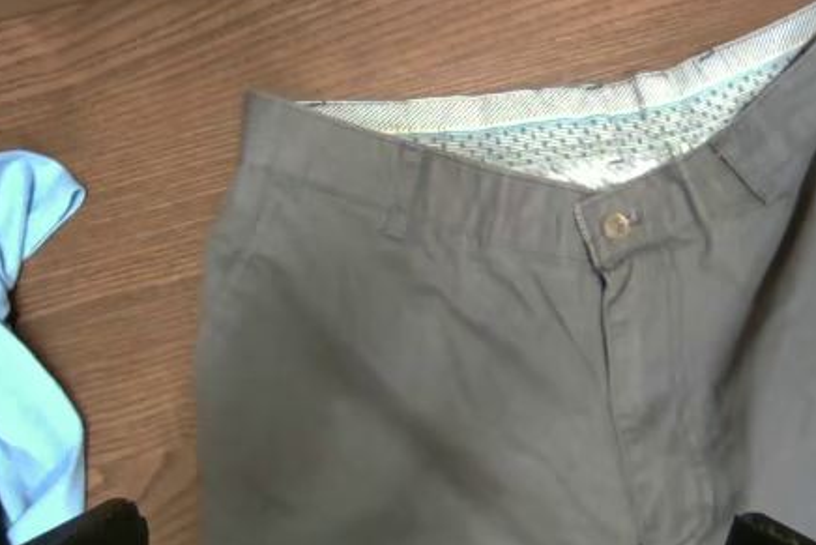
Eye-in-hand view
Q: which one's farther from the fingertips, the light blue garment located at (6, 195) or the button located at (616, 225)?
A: light blue garment
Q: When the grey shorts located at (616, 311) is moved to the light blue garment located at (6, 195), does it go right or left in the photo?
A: left
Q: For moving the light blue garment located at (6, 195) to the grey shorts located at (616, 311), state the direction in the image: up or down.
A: down
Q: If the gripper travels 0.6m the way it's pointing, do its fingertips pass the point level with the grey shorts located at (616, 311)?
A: yes
